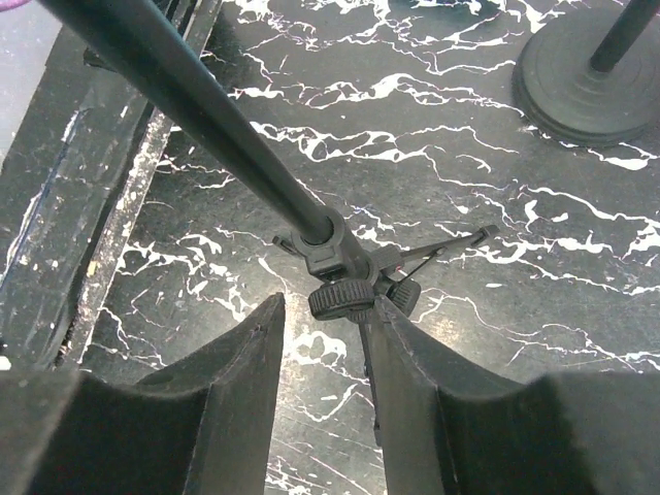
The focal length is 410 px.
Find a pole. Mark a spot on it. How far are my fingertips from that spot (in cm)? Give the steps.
Where the fingertips would meet: pixel (326, 305), depth ≈ 14.9 cm
Pole: pixel (629, 18), depth ≈ 24.7 cm
Ahead = object depth - fingertip depth = 24.7 - 14.9 = 9.8 cm
Right of the fingertips ≈ 18.5 cm
Down from the fingertips ≈ -16.3 cm
Straight-line distance = sqrt(ahead^2 + right^2 + down^2) = sqrt(9.8^2 + 18.5^2 + (-16.3)^2) = 26.5 cm
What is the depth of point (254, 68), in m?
0.36
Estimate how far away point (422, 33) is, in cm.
33.9
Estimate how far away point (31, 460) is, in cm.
3.0
